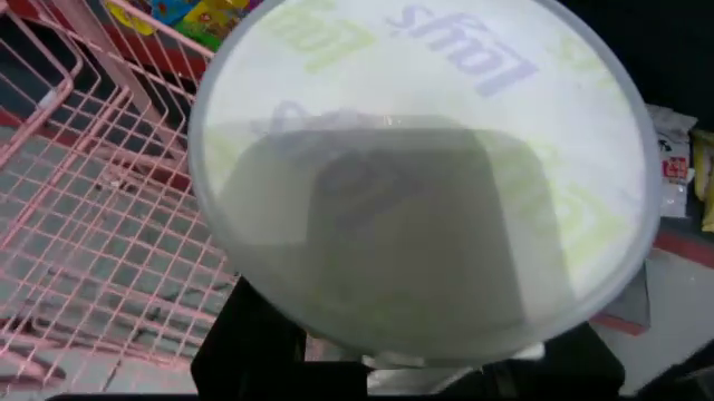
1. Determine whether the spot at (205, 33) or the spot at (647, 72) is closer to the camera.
the spot at (205, 33)
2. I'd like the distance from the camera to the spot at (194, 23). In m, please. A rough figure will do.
0.57 m
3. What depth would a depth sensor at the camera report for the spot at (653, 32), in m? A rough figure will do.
0.65 m
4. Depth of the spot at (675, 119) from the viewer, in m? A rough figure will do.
0.73 m
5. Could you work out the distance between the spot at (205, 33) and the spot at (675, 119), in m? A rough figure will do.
0.90 m
